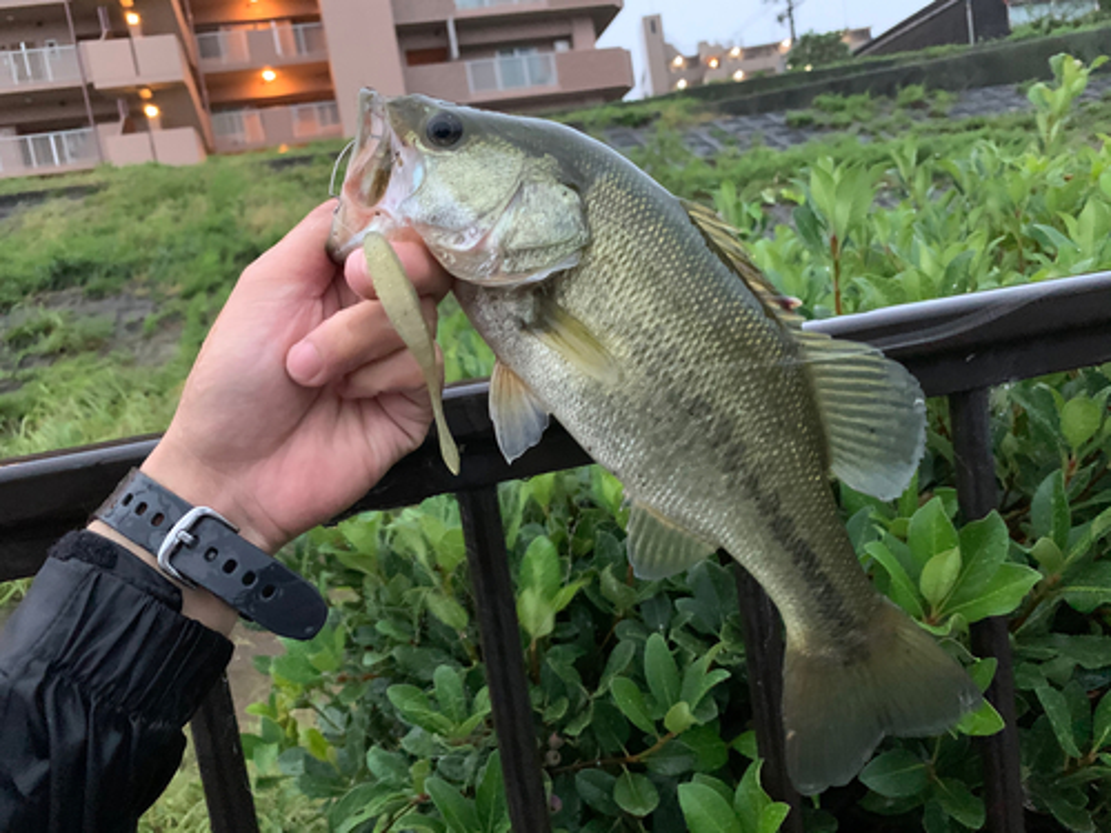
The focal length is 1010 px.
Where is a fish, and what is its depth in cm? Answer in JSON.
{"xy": [676, 392], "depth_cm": 29.8}
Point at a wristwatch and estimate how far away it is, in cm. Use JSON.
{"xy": [214, 556], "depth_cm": 34.2}
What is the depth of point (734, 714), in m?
0.498
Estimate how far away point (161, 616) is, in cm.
33.4
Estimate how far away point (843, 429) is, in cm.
31.1
